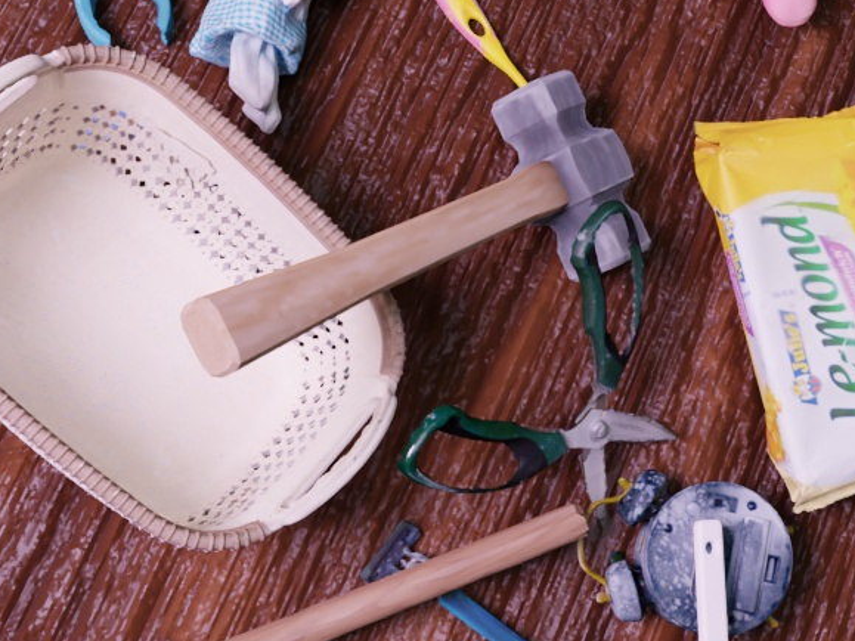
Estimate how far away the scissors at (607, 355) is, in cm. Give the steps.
Opposite edges: (632, 213), (412, 481)
True size across the view: about 19.4 cm
Size in the image = sqrt((632 - 412)^2 + (481 - 213)^2) = 347 px
Focal length: about 1350 px
Depth = focal length * true size / size in the image = 1350 * 19.4 / 347 = 75.5 cm
